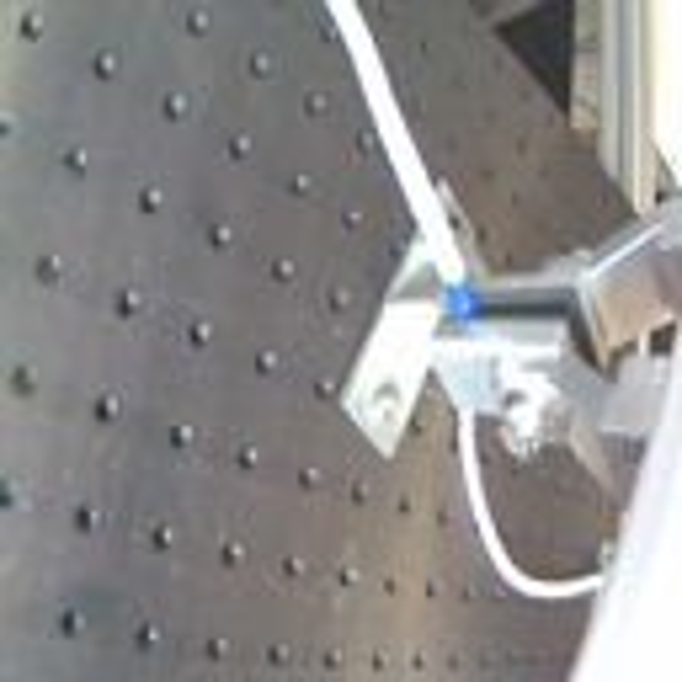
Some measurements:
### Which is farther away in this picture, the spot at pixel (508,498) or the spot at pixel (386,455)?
spot at pixel (508,498)

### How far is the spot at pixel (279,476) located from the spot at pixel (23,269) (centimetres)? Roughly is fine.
9

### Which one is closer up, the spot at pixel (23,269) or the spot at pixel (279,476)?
spot at pixel (23,269)

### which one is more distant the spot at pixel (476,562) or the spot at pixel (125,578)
spot at pixel (476,562)

